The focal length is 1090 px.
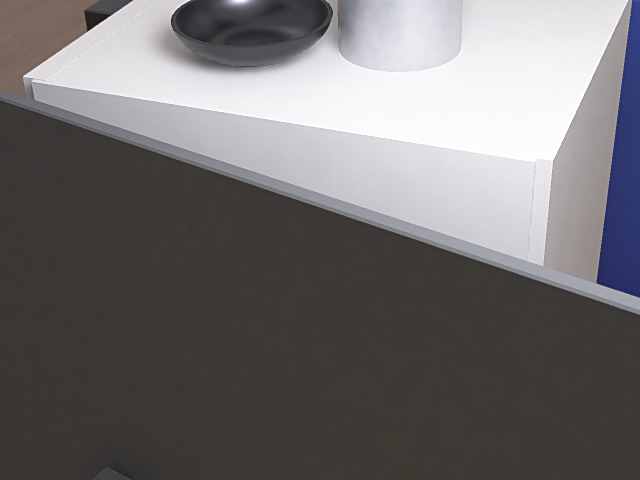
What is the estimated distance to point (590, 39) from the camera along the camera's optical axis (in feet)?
2.280

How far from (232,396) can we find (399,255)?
0.140 metres

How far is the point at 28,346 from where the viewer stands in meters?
0.582

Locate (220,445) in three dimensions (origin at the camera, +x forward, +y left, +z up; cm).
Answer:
(51.9, 4.7, -9.8)

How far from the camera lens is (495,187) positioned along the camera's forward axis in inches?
23.03

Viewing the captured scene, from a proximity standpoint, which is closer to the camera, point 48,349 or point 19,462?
point 48,349

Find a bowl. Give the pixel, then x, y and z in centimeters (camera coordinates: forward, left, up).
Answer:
(251, 29), at (72.0, 4.5, 13.9)

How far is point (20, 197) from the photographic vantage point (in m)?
0.517

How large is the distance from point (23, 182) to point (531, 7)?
0.390 metres

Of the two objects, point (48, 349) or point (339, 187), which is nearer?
point (48, 349)

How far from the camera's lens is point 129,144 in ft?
1.477

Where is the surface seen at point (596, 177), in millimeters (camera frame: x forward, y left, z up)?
(765, -194, 44)

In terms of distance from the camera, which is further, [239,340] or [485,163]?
[485,163]

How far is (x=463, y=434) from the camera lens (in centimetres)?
41.6

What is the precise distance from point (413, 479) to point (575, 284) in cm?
13.2

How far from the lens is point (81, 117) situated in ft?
1.539

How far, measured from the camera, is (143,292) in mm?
495

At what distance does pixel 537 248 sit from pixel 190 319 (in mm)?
213
